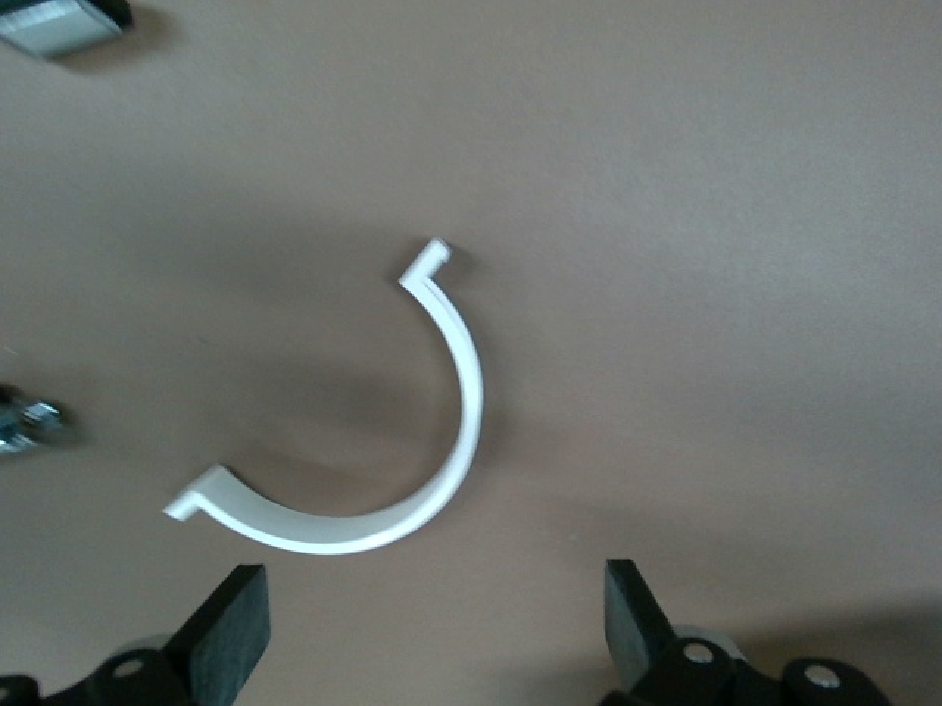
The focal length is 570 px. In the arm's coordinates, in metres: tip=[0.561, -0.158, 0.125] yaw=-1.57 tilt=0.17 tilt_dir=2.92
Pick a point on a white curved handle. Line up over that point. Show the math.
White curved handle: pixel (217, 493)
Where the gripper would land: (462, 434)
Offset right in the picture ≈ -0.126 m
Offset up in the picture ≈ -0.035 m
Picture right, in the arm's axes = (cos(yaw), sin(yaw)) = (cos(-1.57), sin(-1.57)) = (0.001, -1.000)
Picture up, in the arm's axes = (-sin(yaw), cos(yaw)) = (1.000, 0.001)
Move = offset right * picture right + offset up * picture up = -0.126 * (0.001, -1.000) + (-0.035) * (1.000, 0.001) = (-0.035, 0.126) m
Target = tip + move = (0.561, -0.158) + (-0.035, 0.126) = (0.526, -0.032) m
Distance to move = sqrt((-0.035)^2 + 0.126^2) = 0.131 m
Already lined up (within 0.02 m)? 0.131 >= 0.02, so no
